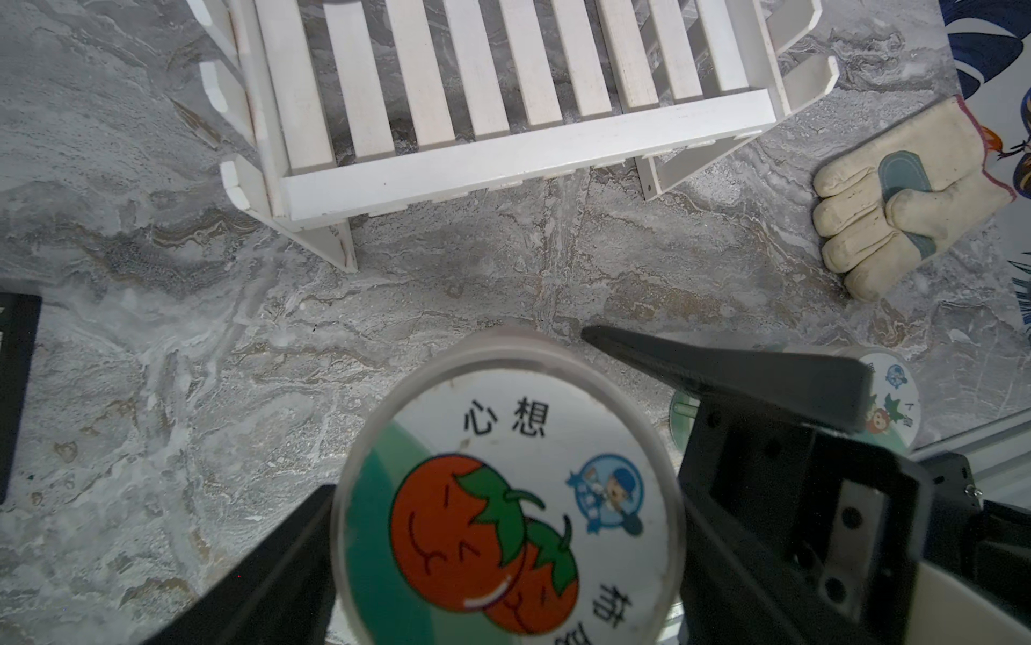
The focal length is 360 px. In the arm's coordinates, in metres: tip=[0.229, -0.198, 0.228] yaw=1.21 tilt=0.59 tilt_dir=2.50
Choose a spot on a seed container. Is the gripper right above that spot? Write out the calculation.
Seed container: at (508, 491)
Spot straight below the gripper: (508, 506)
Error right in the picture ≈ -0.003 m
Error up in the picture ≈ 0.010 m
Picture right, in the arm's axes = (cos(yaw), sin(yaw)) = (cos(1.21), sin(1.21)) = (0.353, 0.936)
Picture up, in the arm's axes = (-sin(yaw), cos(yaw)) = (-0.936, 0.353)
Move = error right × picture right + error up × picture up = -0.003 × (0.353, 0.936) + 0.010 × (-0.936, 0.353) = (-0.010, 0.001) m
Target = tip + move = (0.229, -0.198) + (-0.010, 0.001) = (0.219, -0.197) m
Distance to move = √((-0.010)² + 0.001²) = 0.010 m
Lined up (within 0.02 m)? 0.010 < 0.02, so yes
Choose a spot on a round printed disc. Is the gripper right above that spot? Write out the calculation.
Round printed disc: at (892, 385)
Spot straight below the gripper: (508, 506)
Error right in the picture ≈ 0.326 m
Error up in the picture ≈ 0.006 m
Picture right, in the arm's axes = (cos(yaw), sin(yaw)) = (cos(1.21), sin(1.21)) = (0.353, 0.936)
Picture up, in the arm's axes = (-sin(yaw), cos(yaw)) = (-0.936, 0.353)
Move = error right × picture right + error up × picture up = 0.326 × (0.353, 0.936) + 0.006 × (-0.936, 0.353) = (0.109, 0.307) m
Target = tip + move = (0.229, -0.198) + (0.109, 0.307) = (0.338, 0.109) m
Distance to move = √(0.109² + 0.307²) = 0.326 m
Lined up (within 0.02 m)? 0.326 ≥ 0.02, so no
